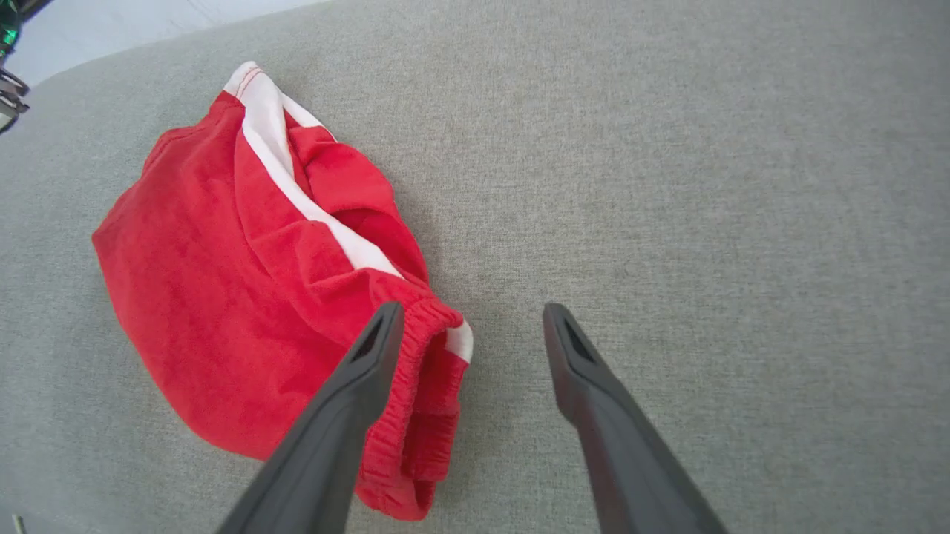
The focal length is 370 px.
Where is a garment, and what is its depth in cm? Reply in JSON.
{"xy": [244, 297], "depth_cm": 20.4}
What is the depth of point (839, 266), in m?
0.17
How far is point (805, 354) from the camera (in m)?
0.16
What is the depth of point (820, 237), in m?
0.18
